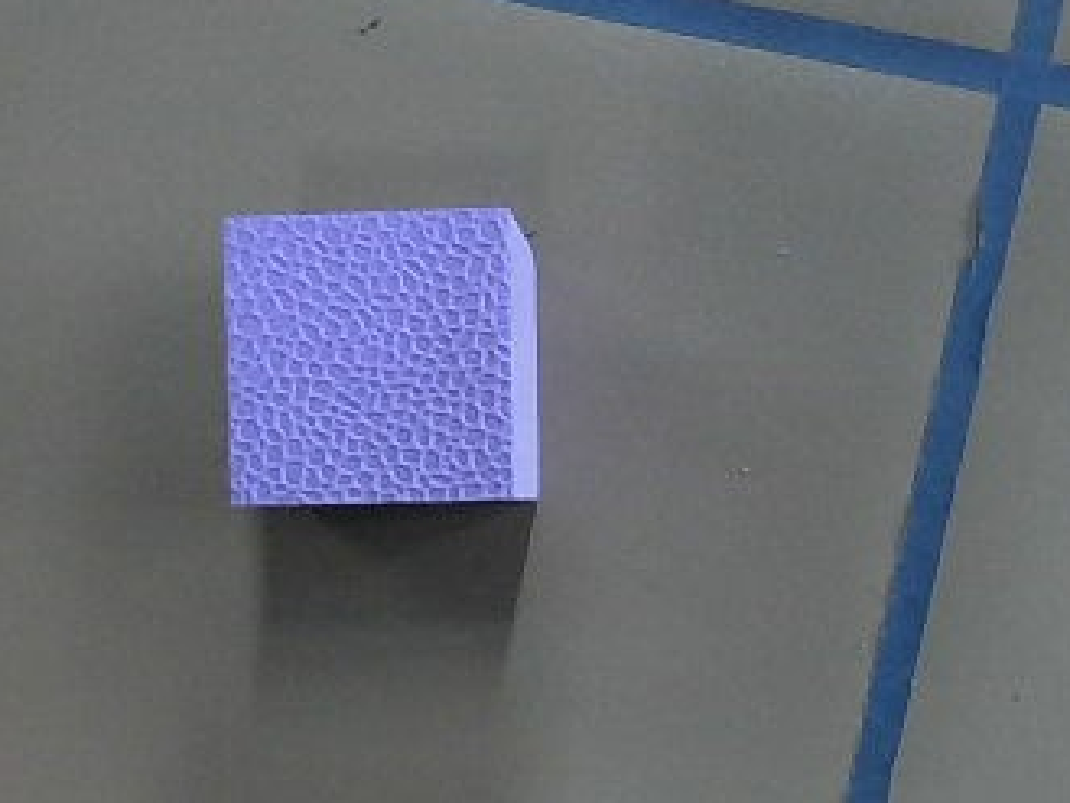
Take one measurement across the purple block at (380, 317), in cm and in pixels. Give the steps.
True span: about 6.1 cm
Edge pixels: (379, 214), (384, 503)
Span in the image = sqrt((384 - 379)^2 + (503 - 214)^2) = 289 px
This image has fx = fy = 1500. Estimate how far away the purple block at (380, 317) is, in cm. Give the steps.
Distance = focal length * true span / span in the image = 1500 * 6.1 / 289 = 31.7 cm
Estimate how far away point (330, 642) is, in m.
0.373
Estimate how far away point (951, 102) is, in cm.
36.1
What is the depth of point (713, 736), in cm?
36.7
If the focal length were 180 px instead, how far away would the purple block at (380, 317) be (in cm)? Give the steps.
Distance = focal length * true span / span in the image = 180 * 6.1 / 289 = 3.8 cm
